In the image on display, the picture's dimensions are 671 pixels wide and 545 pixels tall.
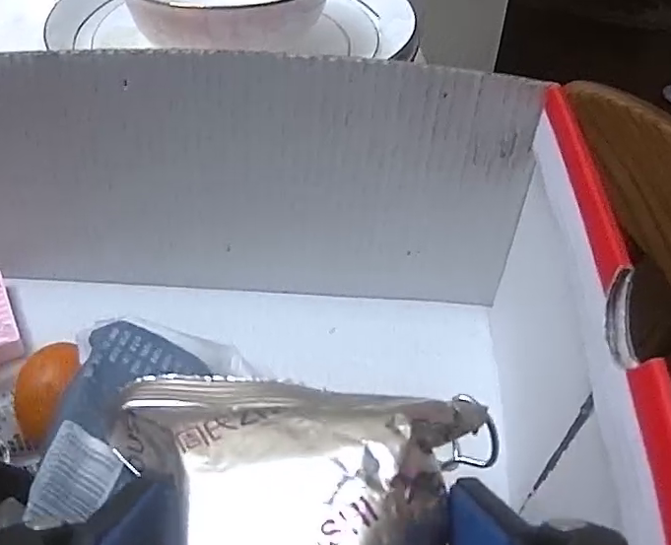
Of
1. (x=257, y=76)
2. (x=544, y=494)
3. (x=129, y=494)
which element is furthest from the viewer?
(x=257, y=76)

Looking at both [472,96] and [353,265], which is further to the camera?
[353,265]

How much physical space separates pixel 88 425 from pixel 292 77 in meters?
0.131

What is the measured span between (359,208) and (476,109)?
0.193 ft

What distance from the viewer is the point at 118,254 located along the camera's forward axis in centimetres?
29.1

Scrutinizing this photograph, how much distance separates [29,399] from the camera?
0.222 metres

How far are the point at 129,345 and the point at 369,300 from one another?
0.124 m

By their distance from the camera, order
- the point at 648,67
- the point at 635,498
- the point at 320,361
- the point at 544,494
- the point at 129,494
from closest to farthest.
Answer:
the point at 129,494, the point at 635,498, the point at 544,494, the point at 320,361, the point at 648,67

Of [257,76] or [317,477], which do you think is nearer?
[317,477]

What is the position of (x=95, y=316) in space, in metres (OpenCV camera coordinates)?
(-0.098, 0.017, 0.289)

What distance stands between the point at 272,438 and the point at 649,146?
1.115ft

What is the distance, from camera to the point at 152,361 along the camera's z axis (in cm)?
20.3

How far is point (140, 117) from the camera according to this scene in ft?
0.812

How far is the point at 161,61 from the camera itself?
23.3 centimetres

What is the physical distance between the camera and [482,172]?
260mm

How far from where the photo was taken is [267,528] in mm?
125

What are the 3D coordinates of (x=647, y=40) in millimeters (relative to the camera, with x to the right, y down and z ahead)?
(1073, -807, 2286)

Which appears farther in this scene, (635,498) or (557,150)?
(557,150)

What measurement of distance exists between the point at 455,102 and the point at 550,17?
7.616 feet

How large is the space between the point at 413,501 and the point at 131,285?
204 mm

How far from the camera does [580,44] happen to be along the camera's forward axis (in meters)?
2.185

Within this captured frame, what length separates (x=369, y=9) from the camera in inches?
16.14

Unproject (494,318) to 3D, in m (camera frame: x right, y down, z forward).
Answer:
(0.064, 0.018, 0.294)
